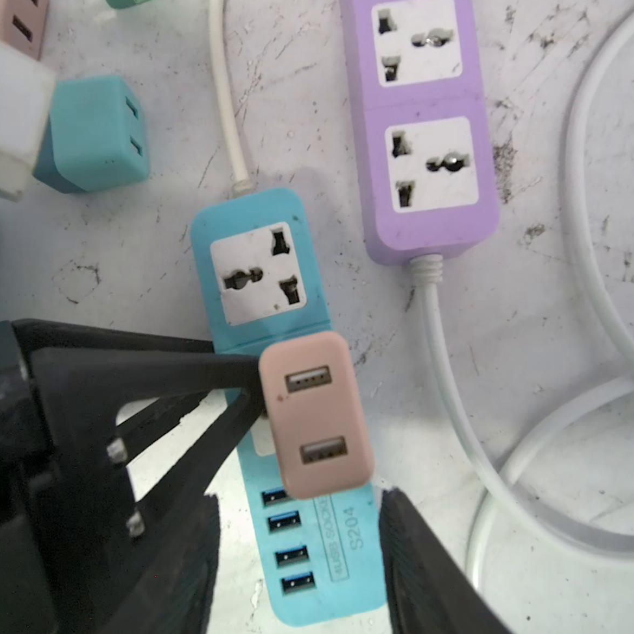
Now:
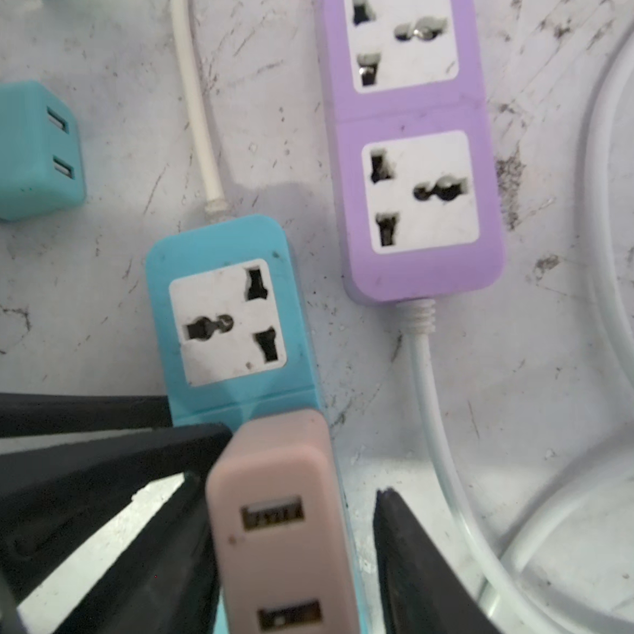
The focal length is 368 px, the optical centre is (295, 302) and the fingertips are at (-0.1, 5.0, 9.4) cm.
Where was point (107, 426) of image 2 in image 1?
[174, 350]
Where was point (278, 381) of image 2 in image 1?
[301, 318]
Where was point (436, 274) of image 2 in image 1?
[444, 229]
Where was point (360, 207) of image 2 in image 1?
[383, 176]
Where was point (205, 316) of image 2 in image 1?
[240, 270]
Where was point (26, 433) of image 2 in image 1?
[116, 348]
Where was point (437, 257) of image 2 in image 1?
[445, 215]
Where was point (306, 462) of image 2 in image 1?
[332, 342]
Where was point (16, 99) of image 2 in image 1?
[103, 89]
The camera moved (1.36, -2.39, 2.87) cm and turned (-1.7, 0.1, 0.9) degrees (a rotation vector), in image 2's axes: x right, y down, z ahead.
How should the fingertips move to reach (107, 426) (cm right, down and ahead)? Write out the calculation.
Same point in image 1: (174, 350)
Lens distortion: small
With the camera's turn undone = (174, 350) rotated by (1.7, -0.1, -0.9) degrees = (174, 341)
Shift in y = 341 − 426 = -85 px
Pixels from centre = 341 − 302 = 39 px
Depth = (focal length × move down − pixels from centre × move ahead) / shift = (368 × (-2.39) − 39 × 2.87) / (-85) = (-879.52 − 111.93) / (-85) = -991.45 / (-85) = 11.7 cm
Right of the camera ≈ -6.0 cm
Down from the camera ≈ 3.7 cm
From the fingertips = (right, down, depth) − fingertips = (-6.0, 3.7, 11.7) − (-0.1, 5.0, 9.4) = (-5.9, -1.3, 2.3) cm
Between the fingers? no
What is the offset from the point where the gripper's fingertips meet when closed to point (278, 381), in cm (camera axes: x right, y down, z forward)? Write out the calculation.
Same point in image 1: (301, 318)
Lens distortion: small
With the camera's turn undone = (301, 318) rotated by (1.7, -0.1, -0.9) degrees = (301, 307)
Shift in y = 307 − 381 = -74 px
Pixels from centre = 307 − 302 = 5 px
Depth = (focal length × move down − pixels from centre × move ahead) / shift = (368 × (-2.39) − 5 × 2.87) / (-74) = (-879.52 − 14.35) / (-74) = -893.87 / (-74) = 12.1 cm
Right of the camera ≈ -0.6 cm
Down from the camera ≈ 2.4 cm
From the fingertips = (right, down, depth) − fingertips = (-0.6, 2.4, 12.1) − (-0.1, 5.0, 9.4) = (-0.5, -2.6, 2.7) cm
Between the fingers? no
